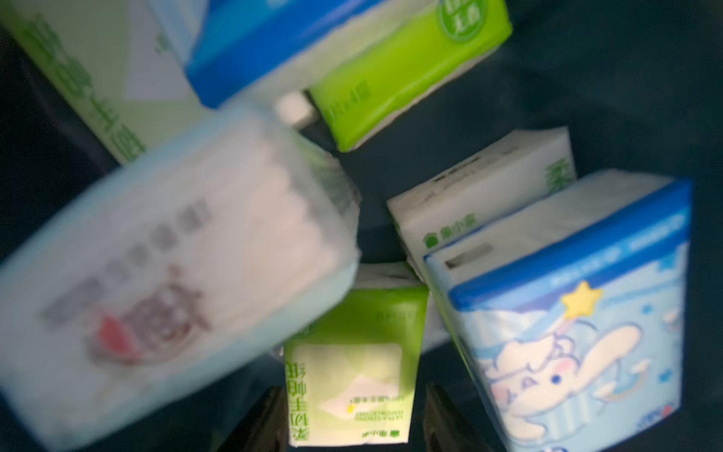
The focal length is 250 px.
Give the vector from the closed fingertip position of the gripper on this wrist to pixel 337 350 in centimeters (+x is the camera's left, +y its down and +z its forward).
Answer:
(0.8, -1.1, 0.3)

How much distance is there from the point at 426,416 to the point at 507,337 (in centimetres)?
4.4

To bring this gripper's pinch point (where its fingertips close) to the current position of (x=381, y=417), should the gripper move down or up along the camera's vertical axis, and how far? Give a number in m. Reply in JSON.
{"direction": "down", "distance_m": 0.018}

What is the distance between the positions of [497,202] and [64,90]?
120mm

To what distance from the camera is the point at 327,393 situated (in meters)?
0.103

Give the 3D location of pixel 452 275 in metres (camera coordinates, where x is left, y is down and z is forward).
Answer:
(-0.026, 0.008, 0.068)

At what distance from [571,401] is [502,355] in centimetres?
2.8

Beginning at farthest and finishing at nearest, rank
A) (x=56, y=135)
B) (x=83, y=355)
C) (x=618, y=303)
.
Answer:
(x=56, y=135)
(x=618, y=303)
(x=83, y=355)

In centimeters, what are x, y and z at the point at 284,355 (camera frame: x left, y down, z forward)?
(2.9, 4.1, 9.9)

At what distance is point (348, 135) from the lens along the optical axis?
0.231ft

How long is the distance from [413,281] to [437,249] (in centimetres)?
1.8

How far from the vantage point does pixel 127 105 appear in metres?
0.063

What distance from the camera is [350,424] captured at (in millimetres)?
107

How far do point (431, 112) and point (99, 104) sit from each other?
96 mm

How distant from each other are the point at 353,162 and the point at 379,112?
0.029 meters

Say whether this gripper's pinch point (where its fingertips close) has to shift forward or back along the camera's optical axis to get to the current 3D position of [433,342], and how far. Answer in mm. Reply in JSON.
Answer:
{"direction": "forward", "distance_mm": 33}

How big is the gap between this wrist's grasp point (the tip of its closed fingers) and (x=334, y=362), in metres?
0.012

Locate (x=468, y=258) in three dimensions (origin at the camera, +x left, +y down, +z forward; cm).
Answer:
(-3.1, 0.4, 7.0)

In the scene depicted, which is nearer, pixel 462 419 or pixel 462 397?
pixel 462 419

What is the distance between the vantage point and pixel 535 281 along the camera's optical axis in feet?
0.192

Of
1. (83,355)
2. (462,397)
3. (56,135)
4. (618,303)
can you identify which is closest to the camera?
(83,355)

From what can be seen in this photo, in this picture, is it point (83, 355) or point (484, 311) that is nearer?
point (83, 355)

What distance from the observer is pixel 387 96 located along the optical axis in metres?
0.067

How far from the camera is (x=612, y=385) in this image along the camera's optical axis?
70mm

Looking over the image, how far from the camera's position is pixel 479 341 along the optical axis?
0.064m

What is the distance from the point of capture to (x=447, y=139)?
0.095 meters

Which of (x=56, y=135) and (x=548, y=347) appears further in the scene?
(x=56, y=135)
